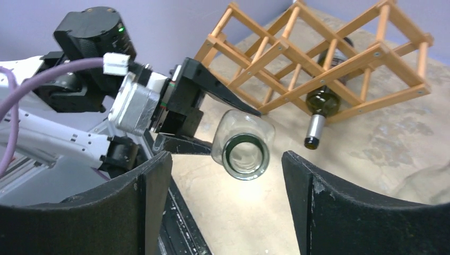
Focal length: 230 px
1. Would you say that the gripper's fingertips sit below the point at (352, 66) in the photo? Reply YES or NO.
YES
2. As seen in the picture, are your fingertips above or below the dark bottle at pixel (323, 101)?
below
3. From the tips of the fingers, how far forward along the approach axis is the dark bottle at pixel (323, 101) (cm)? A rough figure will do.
26
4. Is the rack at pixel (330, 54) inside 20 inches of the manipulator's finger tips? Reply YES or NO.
YES
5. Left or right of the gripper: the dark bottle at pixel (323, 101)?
right
